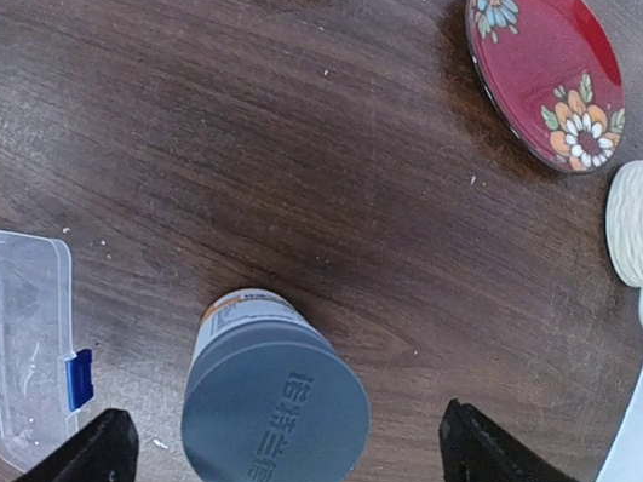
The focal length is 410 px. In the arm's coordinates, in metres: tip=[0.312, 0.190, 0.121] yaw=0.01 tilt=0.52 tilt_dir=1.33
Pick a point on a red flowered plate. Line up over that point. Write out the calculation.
Red flowered plate: at (544, 57)
Where the gripper would land: (286, 428)
Error right in the image ≈ 0.202 m
Error up in the image ≈ 0.174 m
Image right, in the arm's axes = (cos(yaw), sin(yaw)) = (cos(0.01), sin(0.01)) = (1.000, 0.010)
Image up, in the arm's axes = (-sin(yaw), cos(yaw)) = (-0.010, 1.000)
Move = error right × image right + error up × image up = 0.202 × (1.000, 0.010) + 0.174 × (-0.010, 1.000) = (0.200, 0.176) m
Target = tip + move = (0.312, 0.190) + (0.200, 0.176) = (0.512, 0.366) m
Distance to move = √(0.200² + 0.176²) = 0.266 m
Already lined up (within 0.02 m)? 0.266 ≥ 0.02, so no
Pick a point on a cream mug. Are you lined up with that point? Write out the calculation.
Cream mug: at (635, 200)
Where the gripper would land: (286, 428)
Error right in the image ≈ 0.263 m
Error up in the image ≈ 0.070 m
Image right, in the arm's axes = (cos(yaw), sin(yaw)) = (cos(0.01), sin(0.01)) = (1.000, 0.010)
Image up, in the arm's axes = (-sin(yaw), cos(yaw)) = (-0.010, 1.000)
Move = error right × image right + error up × image up = 0.263 × (1.000, 0.010) + 0.070 × (-0.010, 1.000) = (0.262, 0.073) m
Target = tip + move = (0.312, 0.190) + (0.262, 0.073) = (0.574, 0.263) m
Distance to move = √(0.262² + 0.073²) = 0.272 m
Lined up (within 0.02 m)? 0.272 ≥ 0.02, so no
